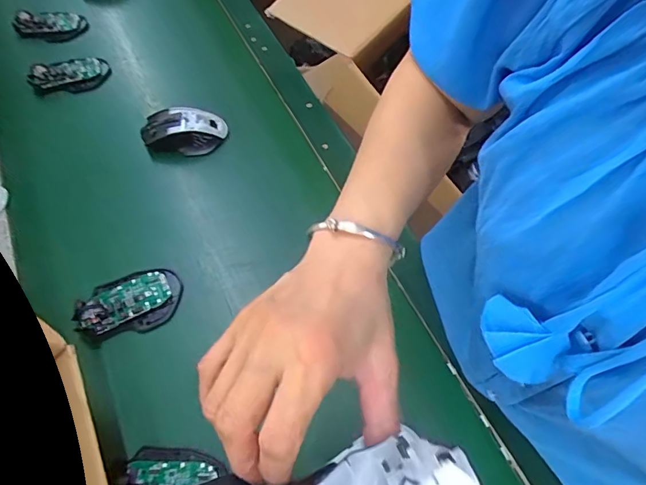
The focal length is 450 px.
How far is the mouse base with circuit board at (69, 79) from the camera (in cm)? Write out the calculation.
Edges: (26, 80), (111, 72)
True size ≈ 13.5 cm
Size in pixels = √((111 − 26)² + (80 − 72)²) = 85 px
Depth = focal length × true size / size in pixels = 450 × 13.5 / 85 = 71.5 cm
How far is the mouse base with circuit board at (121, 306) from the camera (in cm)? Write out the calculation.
Edges: (74, 324), (183, 287)
True size ≈ 13.3 cm
Size in pixels = √((183 − 74)² + (324 − 287)²) = 115 px
Depth = focal length × true size / size in pixels = 450 × 13.3 / 115 = 52.0 cm
